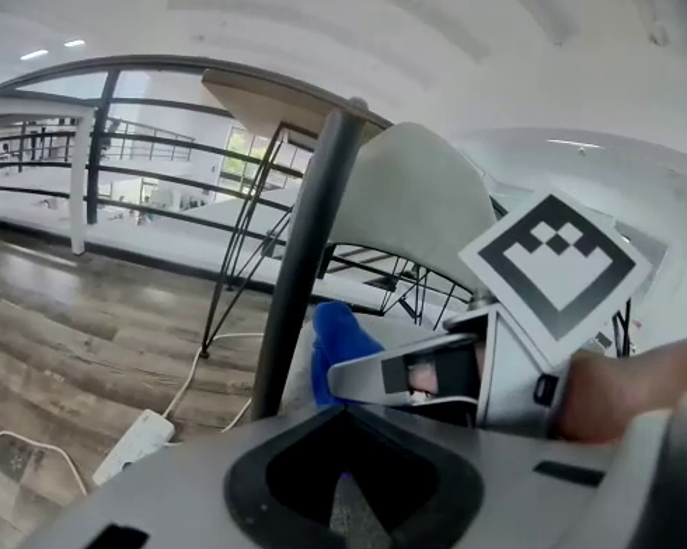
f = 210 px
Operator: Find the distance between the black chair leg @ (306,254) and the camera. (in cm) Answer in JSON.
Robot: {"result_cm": 9.4}
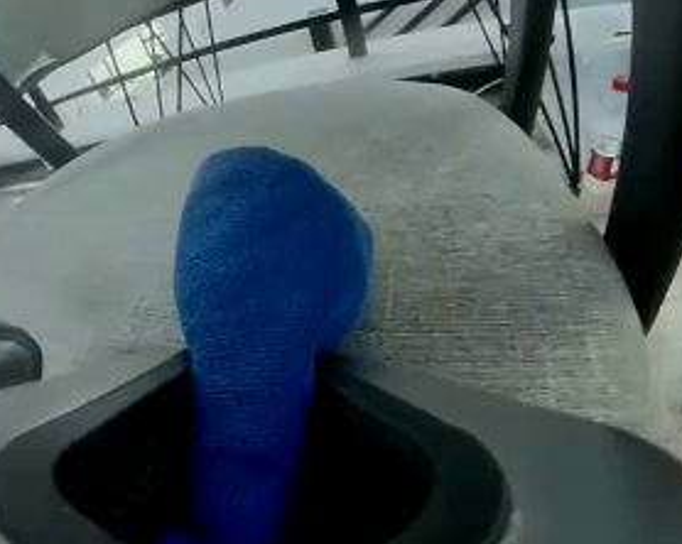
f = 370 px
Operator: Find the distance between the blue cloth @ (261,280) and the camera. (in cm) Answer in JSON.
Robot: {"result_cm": 9.8}
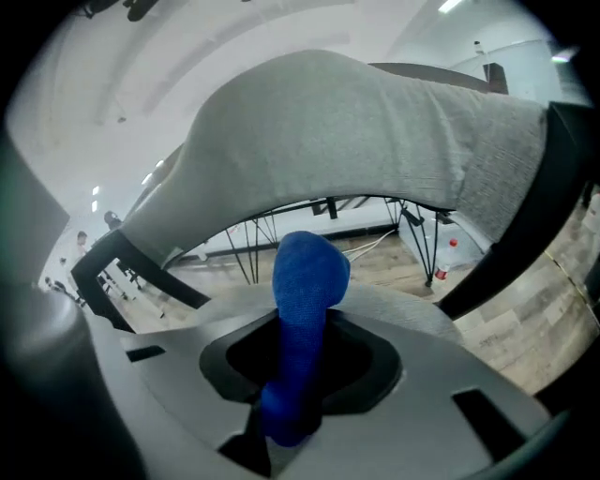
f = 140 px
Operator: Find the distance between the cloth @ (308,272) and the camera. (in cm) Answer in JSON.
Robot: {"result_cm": 10.0}
